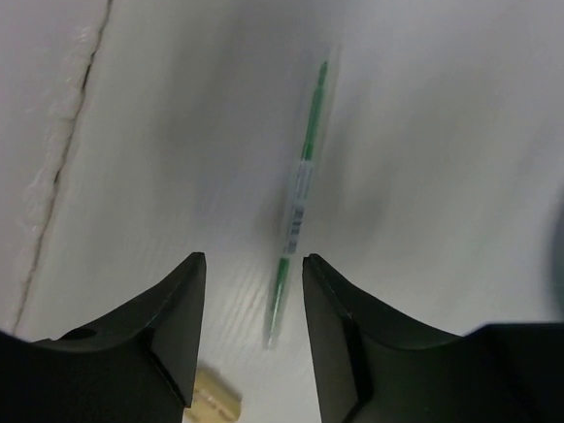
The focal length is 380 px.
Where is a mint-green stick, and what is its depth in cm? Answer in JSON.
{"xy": [306, 165], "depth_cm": 18.2}
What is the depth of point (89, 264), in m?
0.196
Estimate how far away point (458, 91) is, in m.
0.173
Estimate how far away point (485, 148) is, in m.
0.177
